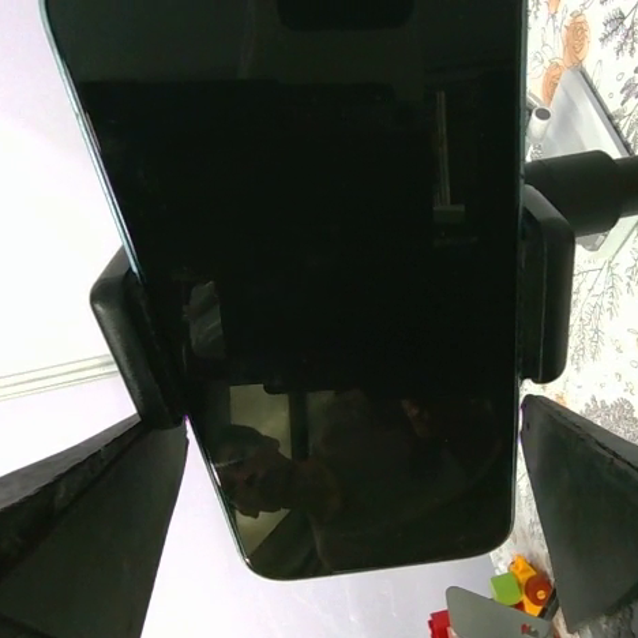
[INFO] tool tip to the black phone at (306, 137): 3in.
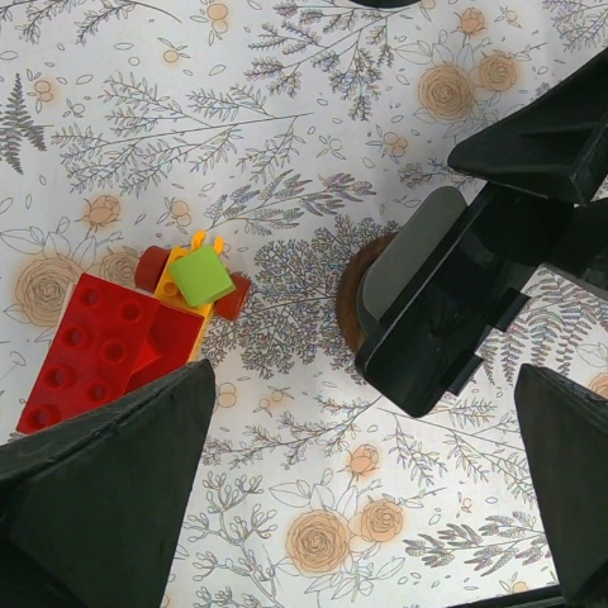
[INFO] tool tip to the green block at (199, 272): 6in.
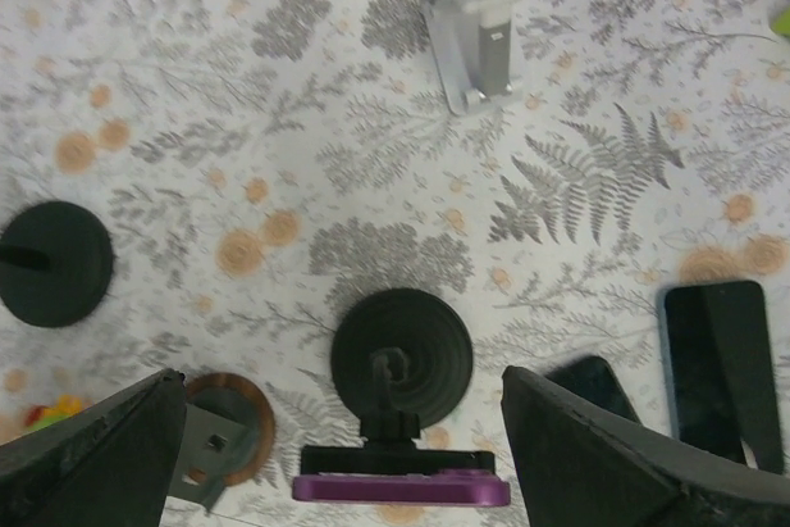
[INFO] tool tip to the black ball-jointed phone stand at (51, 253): 16in.
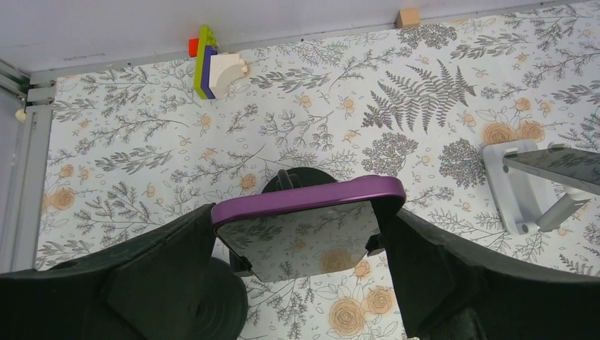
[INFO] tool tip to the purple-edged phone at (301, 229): 1in.
